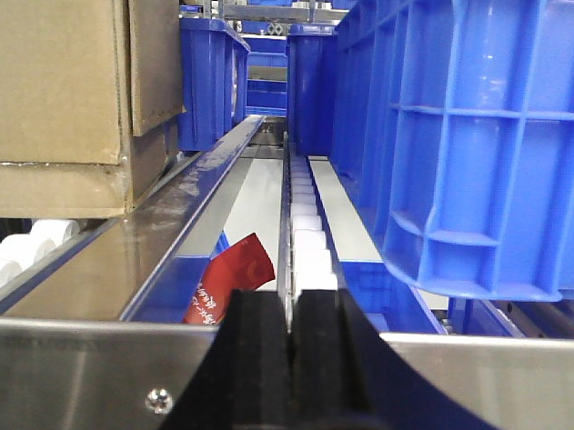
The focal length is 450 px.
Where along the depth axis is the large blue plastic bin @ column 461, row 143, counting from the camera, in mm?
Depth: 207 millimetres.
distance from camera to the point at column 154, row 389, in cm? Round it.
Its depth is about 16 centimetres.
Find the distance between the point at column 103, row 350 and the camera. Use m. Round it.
Estimated at 0.17 metres.
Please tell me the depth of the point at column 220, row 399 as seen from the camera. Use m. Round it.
That's 0.07 metres.
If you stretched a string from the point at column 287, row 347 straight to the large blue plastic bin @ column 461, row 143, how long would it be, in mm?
Just about 153 millimetres.
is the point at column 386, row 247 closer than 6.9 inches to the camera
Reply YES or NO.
NO.
